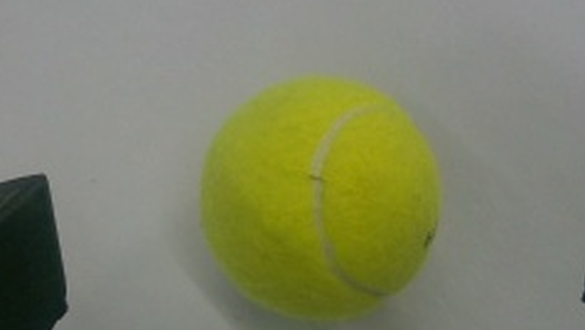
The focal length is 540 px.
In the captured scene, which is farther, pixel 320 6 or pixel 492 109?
pixel 320 6

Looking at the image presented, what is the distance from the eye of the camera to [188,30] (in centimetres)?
21.5

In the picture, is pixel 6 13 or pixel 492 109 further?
pixel 6 13

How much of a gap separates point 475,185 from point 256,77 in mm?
89

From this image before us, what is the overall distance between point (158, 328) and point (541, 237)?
0.130 m

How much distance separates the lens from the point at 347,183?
0.120 m

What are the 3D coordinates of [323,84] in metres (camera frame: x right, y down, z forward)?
(0.008, -0.020, 0.137)

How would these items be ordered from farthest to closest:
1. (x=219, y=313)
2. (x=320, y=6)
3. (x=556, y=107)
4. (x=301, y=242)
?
(x=320, y=6)
(x=556, y=107)
(x=219, y=313)
(x=301, y=242)

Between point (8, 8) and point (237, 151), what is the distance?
151 millimetres

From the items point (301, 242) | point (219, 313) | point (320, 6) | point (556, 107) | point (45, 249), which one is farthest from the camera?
point (320, 6)

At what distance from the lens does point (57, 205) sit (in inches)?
7.36

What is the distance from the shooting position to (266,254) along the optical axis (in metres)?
0.124

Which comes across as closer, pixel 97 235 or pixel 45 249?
pixel 45 249

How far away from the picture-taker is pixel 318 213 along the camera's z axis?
0.392 ft

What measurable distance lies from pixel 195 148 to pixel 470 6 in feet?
0.399

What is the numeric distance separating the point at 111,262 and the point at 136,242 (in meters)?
0.010

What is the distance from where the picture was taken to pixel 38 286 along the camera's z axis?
0.261 feet

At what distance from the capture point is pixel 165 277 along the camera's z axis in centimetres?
17.6

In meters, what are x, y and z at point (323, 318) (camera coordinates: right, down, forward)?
(0.008, 0.039, 0.135)

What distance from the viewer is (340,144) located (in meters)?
0.123

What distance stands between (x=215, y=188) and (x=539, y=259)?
4.39 inches

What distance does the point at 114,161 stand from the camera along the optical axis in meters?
0.193

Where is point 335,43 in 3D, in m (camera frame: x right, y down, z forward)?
(0.017, -0.047, 0.211)
